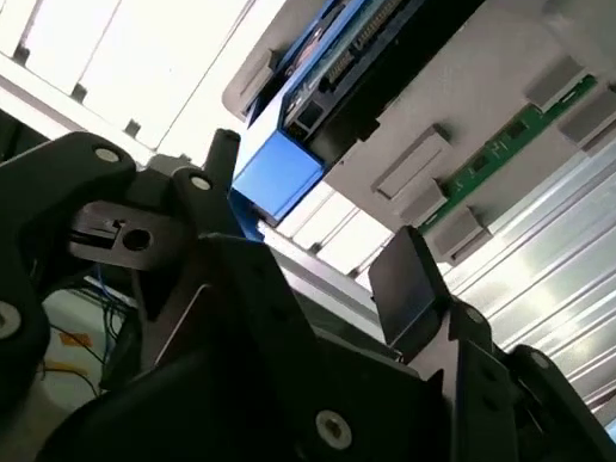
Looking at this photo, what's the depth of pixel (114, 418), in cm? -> Roughly 5.9 cm from the viewpoint.
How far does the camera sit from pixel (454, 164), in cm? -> It's about 32.0 cm away.
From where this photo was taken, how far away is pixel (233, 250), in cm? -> It's roughly 8.8 cm from the lens.
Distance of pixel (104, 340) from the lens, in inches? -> It's 52.6 in away.
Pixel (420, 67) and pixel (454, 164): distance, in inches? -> They're about 7.4 in apart.
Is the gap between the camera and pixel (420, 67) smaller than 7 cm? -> nope
